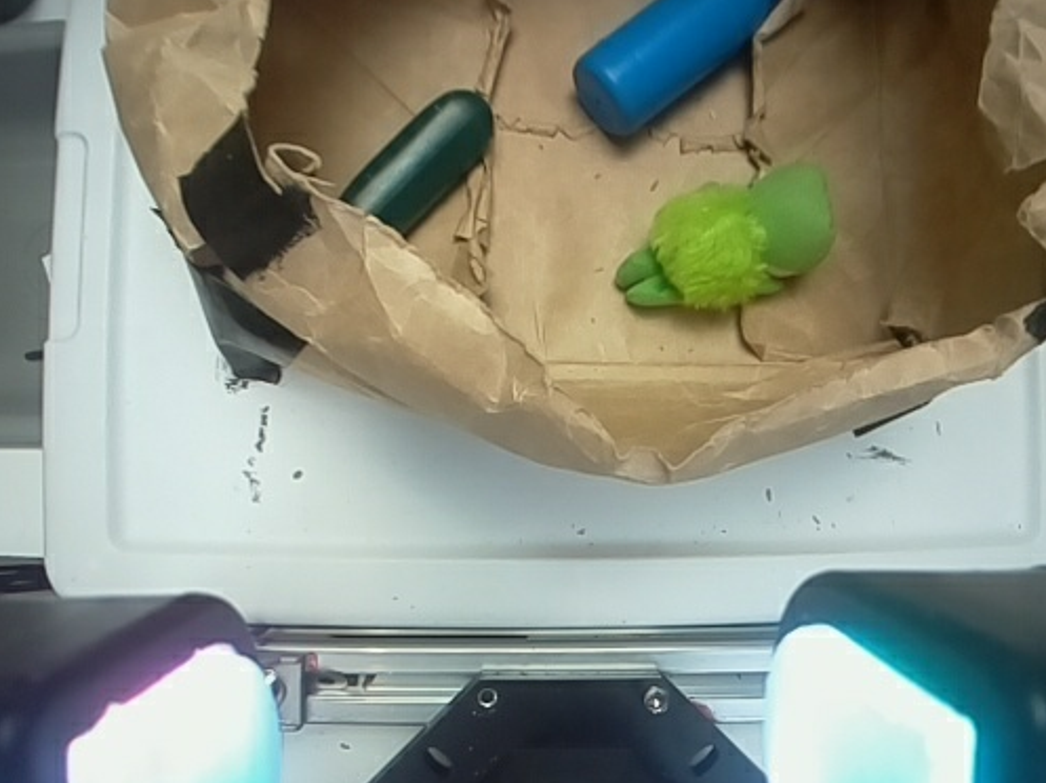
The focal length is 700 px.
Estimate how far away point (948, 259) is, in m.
0.24
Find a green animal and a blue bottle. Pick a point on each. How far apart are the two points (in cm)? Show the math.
Green animal: at (725, 247), depth ~ 23.2 cm
Blue bottle: at (649, 64), depth ~ 24.3 cm
Offset in the image plane ~ 7.2 cm
Depth offset = 24.3 - 23.2 = 1.1 cm
Total distance = sqrt(offset in the image plane**2 + depth offset**2) = sqrt(7.2**2 + 1.1**2) = 7.3 cm
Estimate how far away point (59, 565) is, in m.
0.26
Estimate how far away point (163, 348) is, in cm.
26.5
